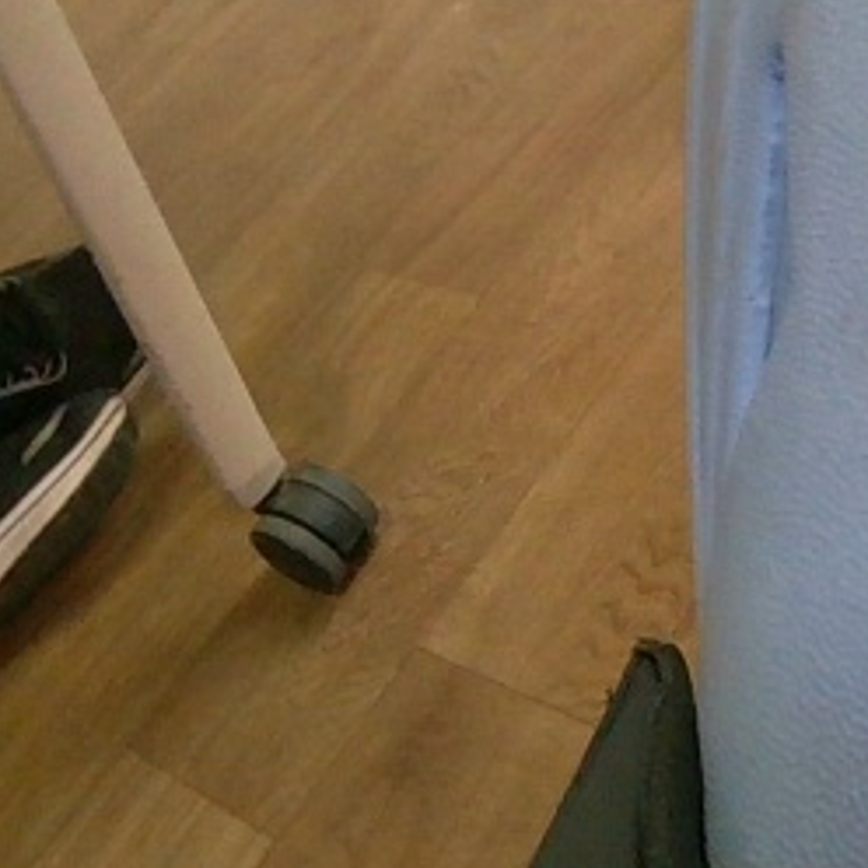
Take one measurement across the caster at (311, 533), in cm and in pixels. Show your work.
Physical size ≈ 5.4 cm
Endpoints: (283, 571), (348, 484)
Size in the image = √((348 - 283)² + (571 - 484)²) = 109 px
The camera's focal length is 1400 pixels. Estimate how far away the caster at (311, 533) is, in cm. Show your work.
Depth = focal length · physical size / size in the image = 1400 · 5.4 / 109 = 69.4 cm
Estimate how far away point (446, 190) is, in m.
0.93
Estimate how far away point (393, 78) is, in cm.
106.9
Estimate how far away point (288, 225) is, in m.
0.97
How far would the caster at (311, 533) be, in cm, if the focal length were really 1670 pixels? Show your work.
Depth = focal length · physical size / size in the image = 1670 · 5.4 / 109 = 82.7 cm
